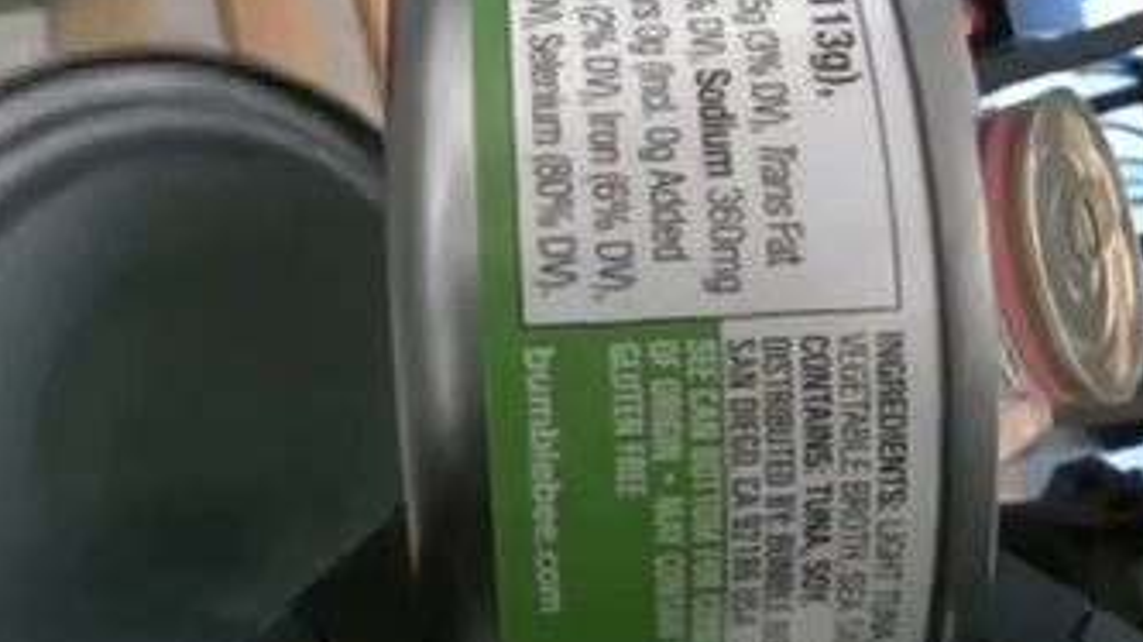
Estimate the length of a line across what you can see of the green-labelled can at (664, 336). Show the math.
Physical span ≈ 3.5 cm
Endpoints: (396, 354), (992, 316)
Span in the image = sqrt((992 - 396)^2 + (354 - 316)^2) = 597 px
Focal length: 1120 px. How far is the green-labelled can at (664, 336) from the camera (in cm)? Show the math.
Depth = focal length * physical span / span in the image = 1120 * 3.5 / 597 = 6.6 cm
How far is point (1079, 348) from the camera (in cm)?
28.3
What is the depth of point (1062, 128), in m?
0.297
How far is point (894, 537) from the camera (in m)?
0.066
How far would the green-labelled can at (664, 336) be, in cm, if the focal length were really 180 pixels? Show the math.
Depth = focal length * physical span / span in the image = 180 * 3.5 / 597 = 1.1 cm
